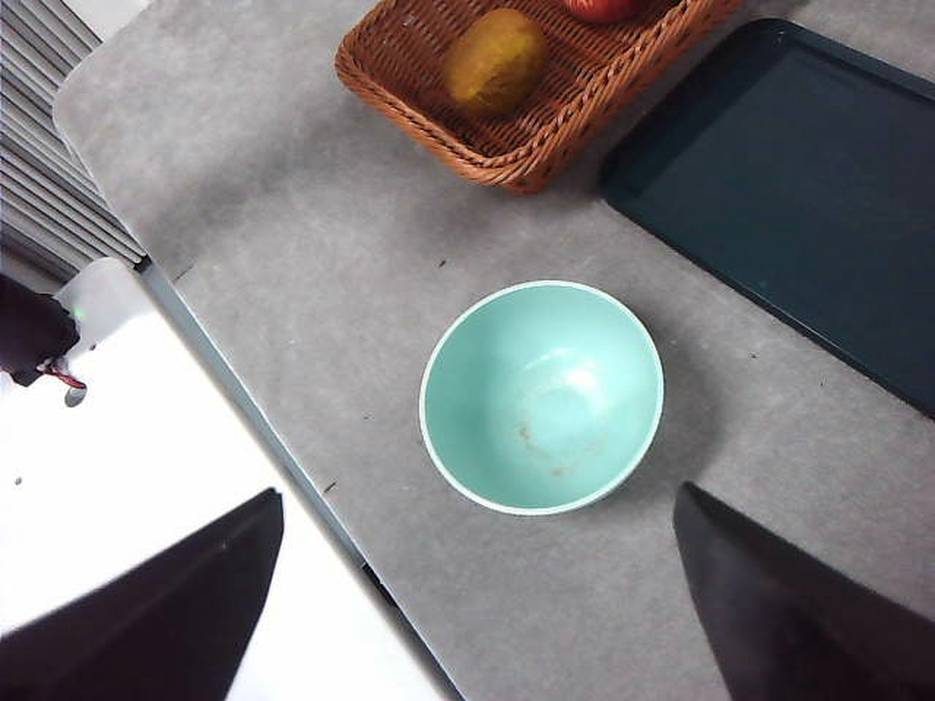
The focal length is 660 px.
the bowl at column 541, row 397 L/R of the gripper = right
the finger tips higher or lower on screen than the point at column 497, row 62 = lower
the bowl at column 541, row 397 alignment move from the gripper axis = 0.035 m right, then 0.088 m down
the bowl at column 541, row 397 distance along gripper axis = 0.230 m
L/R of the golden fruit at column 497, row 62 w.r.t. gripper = right
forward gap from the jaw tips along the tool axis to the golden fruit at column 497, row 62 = 0.345 m
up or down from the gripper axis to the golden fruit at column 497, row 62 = up
